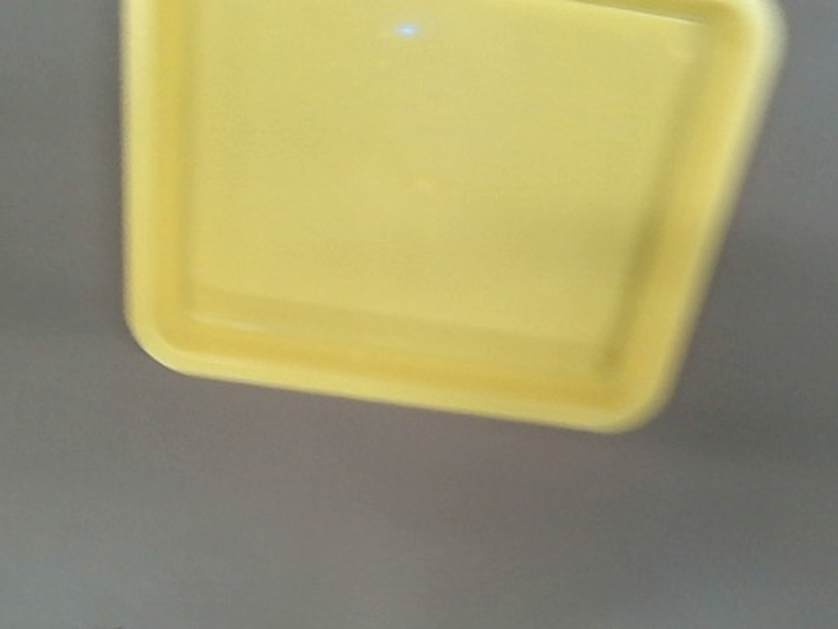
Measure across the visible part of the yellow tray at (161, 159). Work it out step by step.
Actual size ~ 33.5 cm
Opposite edges: (124, 119), (731, 205)
Size in pixels = sqrt((731 - 124)**2 + (205 - 119)**2) = 613 px
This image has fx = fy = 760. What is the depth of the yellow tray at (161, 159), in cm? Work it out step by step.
Depth = focal length * actual size / size in pixels = 760 * 33.5 / 613 = 41.5 cm
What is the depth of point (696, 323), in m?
0.476
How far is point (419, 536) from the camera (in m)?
0.551
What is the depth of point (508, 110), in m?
0.424
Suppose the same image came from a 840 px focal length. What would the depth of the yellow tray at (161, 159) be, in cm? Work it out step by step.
Depth = focal length * actual size / size in pixels = 840 * 33.5 / 613 = 45.9 cm
